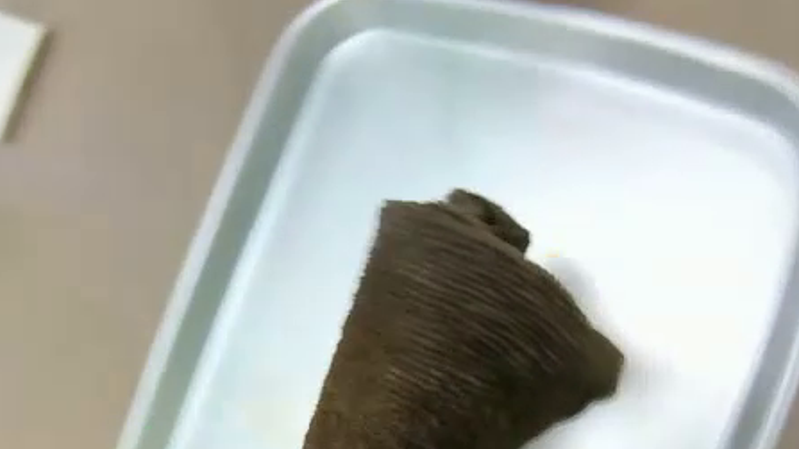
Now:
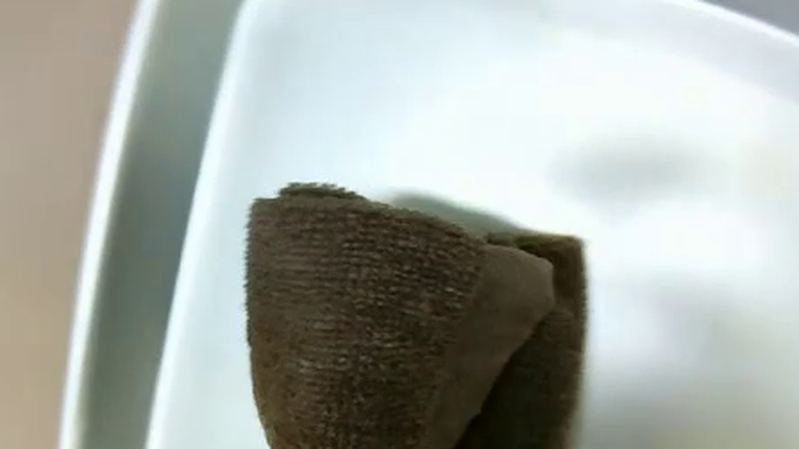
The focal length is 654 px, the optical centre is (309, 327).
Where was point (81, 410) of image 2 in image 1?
[206, 251]
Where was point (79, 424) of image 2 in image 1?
[203, 259]
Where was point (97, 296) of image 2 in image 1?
[229, 191]
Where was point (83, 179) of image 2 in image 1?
[227, 149]
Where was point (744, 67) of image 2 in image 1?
[557, 94]
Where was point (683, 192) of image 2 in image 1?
[520, 153]
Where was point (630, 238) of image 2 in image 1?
[492, 175]
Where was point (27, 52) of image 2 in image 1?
[205, 83]
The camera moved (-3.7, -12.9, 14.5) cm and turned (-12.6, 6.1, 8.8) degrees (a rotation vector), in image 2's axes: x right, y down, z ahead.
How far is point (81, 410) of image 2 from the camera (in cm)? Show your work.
In image 1: (206, 251)
Lens distortion: too large to triangulate
Depth by eye ≈ 18.3 cm
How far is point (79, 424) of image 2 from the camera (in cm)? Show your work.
In image 1: (203, 259)
Lens distortion: too large to triangulate
Depth by eye ≈ 18.4 cm
